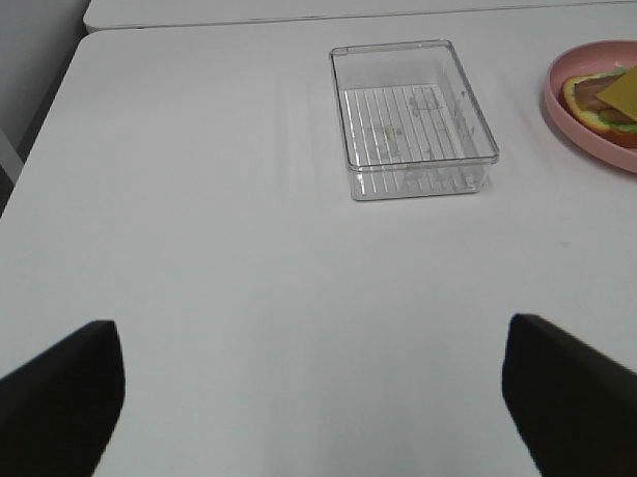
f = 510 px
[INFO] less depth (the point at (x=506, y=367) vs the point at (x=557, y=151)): the point at (x=506, y=367)
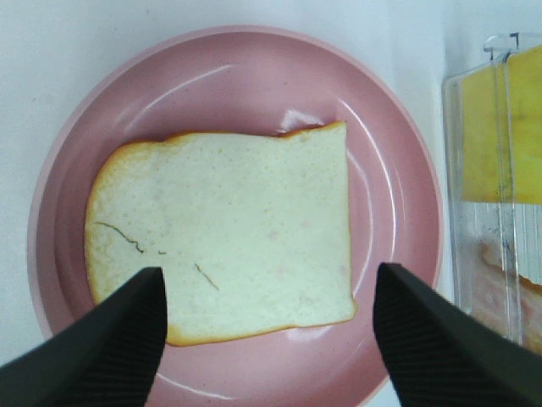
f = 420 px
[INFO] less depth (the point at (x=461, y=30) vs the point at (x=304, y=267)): the point at (x=304, y=267)
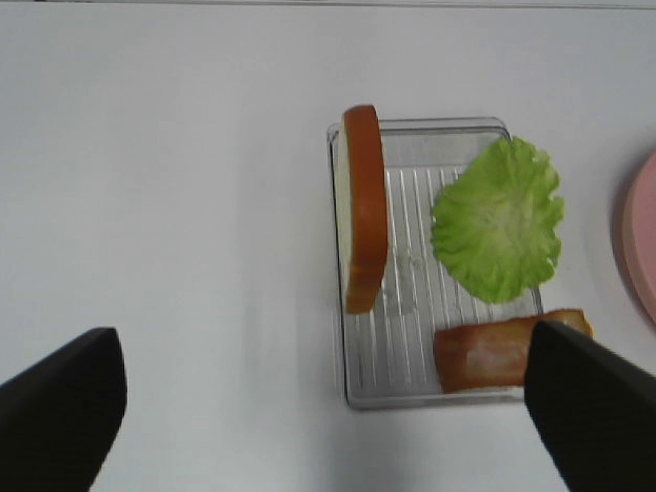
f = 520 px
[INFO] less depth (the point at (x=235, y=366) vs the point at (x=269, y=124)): the point at (x=235, y=366)
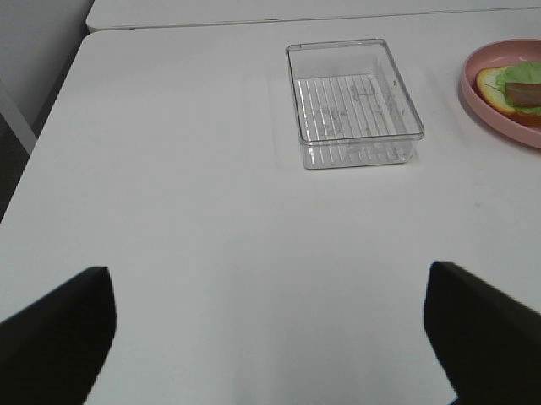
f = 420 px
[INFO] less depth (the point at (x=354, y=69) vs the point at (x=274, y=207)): the point at (x=274, y=207)
